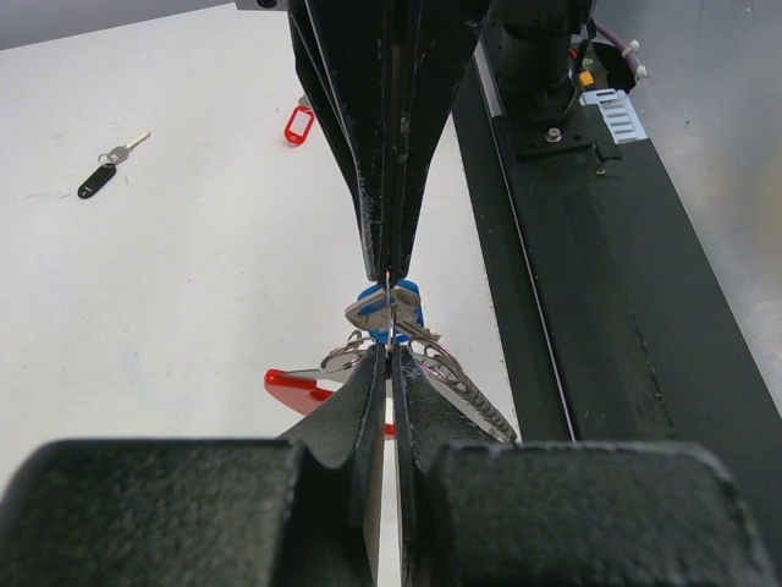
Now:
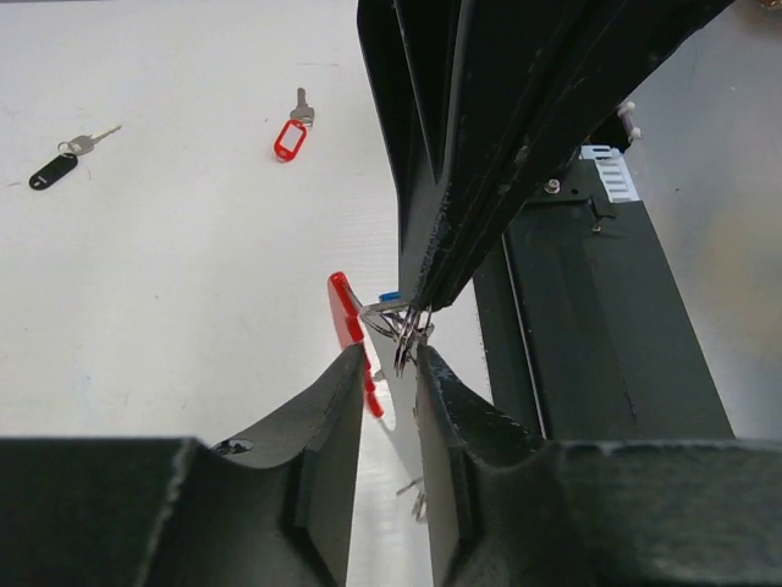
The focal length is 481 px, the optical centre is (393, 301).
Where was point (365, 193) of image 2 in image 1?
hidden
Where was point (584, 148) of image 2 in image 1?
[586, 94]
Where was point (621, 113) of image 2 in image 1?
[625, 53]
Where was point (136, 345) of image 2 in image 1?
[174, 323]
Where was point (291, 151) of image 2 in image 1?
[301, 135]
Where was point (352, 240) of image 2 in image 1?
hidden
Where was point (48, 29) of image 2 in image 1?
[85, 58]
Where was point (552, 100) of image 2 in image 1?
moved
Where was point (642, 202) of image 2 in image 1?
[649, 140]
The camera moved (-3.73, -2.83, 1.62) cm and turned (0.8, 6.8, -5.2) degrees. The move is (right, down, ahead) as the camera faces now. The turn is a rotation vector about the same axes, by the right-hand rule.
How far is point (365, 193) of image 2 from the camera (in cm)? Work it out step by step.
In image 1: hidden, so can't triangulate
Depth by eye ≈ 43.7 cm
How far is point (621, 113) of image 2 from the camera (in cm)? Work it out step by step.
In image 1: (625, 53)
Lens distortion: small
Without the rotation = (625, 53) rotated by (-0.8, -6.8, 5.2) degrees = (577, 92)
Parallax in x = 577 − 621 = -44 px
Pixels from centre = 577 − 393 = 184 px
Depth = (focal length × move right − pixels from centre × move ahead) / parallax = (481 × (-3.73) − 184 × 1.62) / (-44) = (-1794.13 − 298.08) / (-44) = -2092.21 / (-44) = 47.6 cm
